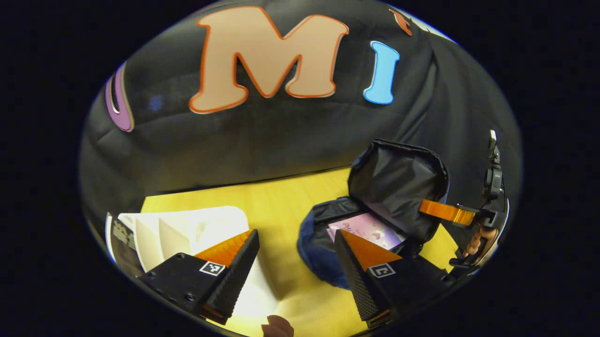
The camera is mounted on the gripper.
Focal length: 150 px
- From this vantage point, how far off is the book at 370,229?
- Approx. 13.0 in
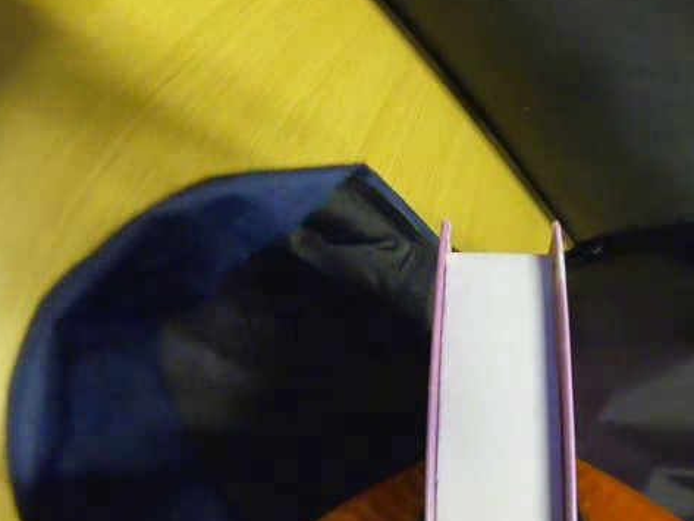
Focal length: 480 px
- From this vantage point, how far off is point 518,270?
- Approx. 4.8 in
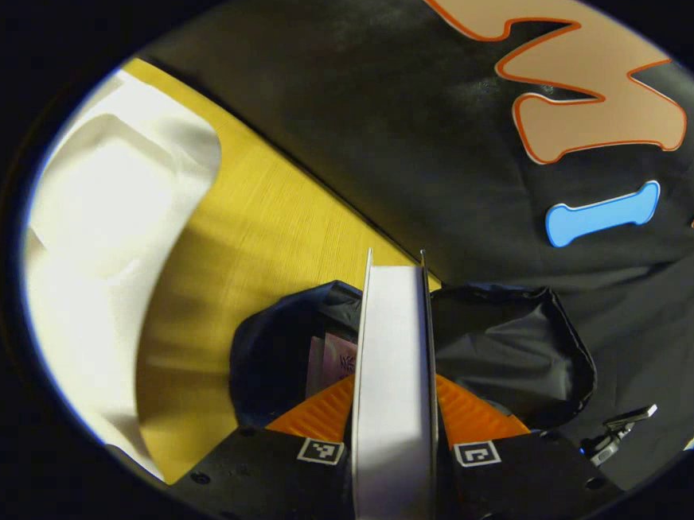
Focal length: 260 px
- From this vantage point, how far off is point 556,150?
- Approx. 9.0 in
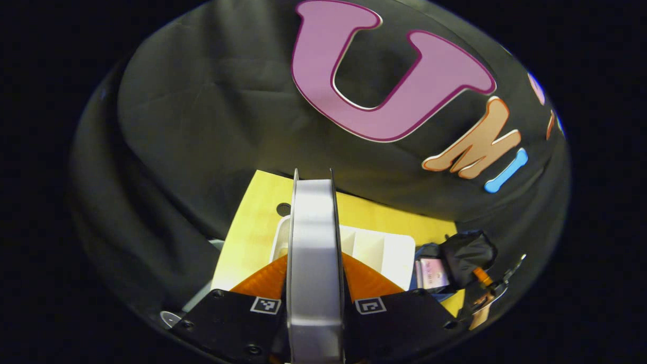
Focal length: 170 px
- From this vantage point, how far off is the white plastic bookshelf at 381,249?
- Approx. 14.5 in
